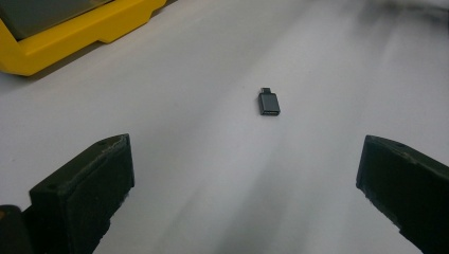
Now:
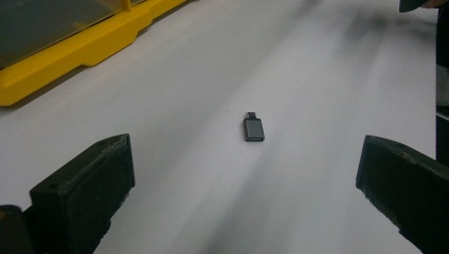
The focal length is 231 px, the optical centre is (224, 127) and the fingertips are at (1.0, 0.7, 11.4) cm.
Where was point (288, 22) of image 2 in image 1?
[300, 7]
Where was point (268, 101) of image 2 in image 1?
[282, 78]
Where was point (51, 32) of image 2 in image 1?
[69, 5]
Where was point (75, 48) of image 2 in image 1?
[93, 22]
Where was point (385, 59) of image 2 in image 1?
[398, 42]
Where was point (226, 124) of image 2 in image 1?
[240, 99]
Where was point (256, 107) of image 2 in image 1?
[270, 84]
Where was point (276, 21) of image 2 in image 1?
[288, 6]
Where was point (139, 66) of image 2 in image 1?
[154, 44]
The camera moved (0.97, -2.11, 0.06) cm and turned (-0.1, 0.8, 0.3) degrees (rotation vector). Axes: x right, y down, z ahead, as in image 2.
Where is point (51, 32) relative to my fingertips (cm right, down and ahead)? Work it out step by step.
Same point in image 1: (69, 5)
Lens distortion: small
Corrected for the turn = (69, 5) rotated by (0.1, -0.8, -0.3) degrees = (63, 4)
Disparity in y = 4 − 32 = -28 px
Pixels from centre = 4 − 127 = -123 px
Depth = (focal length × move down − pixels from centre × move ahead) / disparity = (231 × (-2.11) − (-123) × 0.06) / (-28) = (-487.41 − (-7.38)) / (-28) = -480.03 / (-28) = 17.1 cm
Right of the camera ≈ -13.0 cm
Down from the camera ≈ -7.1 cm
From the fingertips = (right, down, depth) − fingertips = (-13.0, -7.1, 17.1) − (1.0, 0.7, 11.4) = (-14.0, -7.8, 5.7) cm
Between the fingers? no
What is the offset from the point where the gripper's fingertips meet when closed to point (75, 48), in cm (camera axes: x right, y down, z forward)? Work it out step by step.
Same point in image 1: (93, 22)
Lens distortion: small
Corrected for the turn = (93, 22) rotated by (0.1, -0.8, -0.3) degrees = (88, 21)
Disparity in y = 21 − 48 = -27 px
Pixels from centre = 21 − 127 = -106 px
Depth = (focal length × move down − pixels from centre × move ahead) / disparity = (231 × (-2.11) − (-106) × 0.06) / (-27) = (-487.41 − (-6.36)) / (-27) = -481.05 / (-27) = 17.8 cm
Right of the camera ≈ -11.6 cm
Down from the camera ≈ -6.2 cm
From the fingertips = (right, down, depth) − fingertips = (-11.6, -6.2, 17.8) − (1.0, 0.7, 11.4) = (-12.6, -6.9, 6.4) cm
Between the fingers? no
